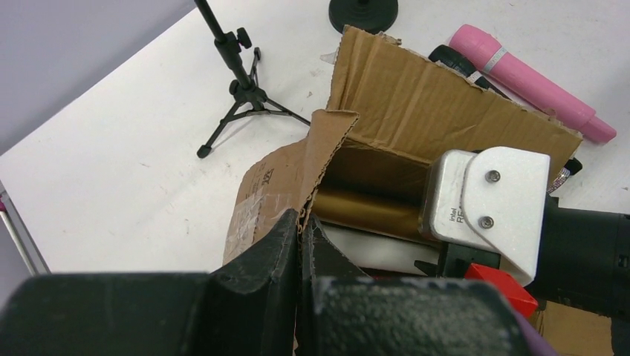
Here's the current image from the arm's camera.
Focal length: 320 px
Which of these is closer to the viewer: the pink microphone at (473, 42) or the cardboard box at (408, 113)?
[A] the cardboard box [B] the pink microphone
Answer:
[A] the cardboard box
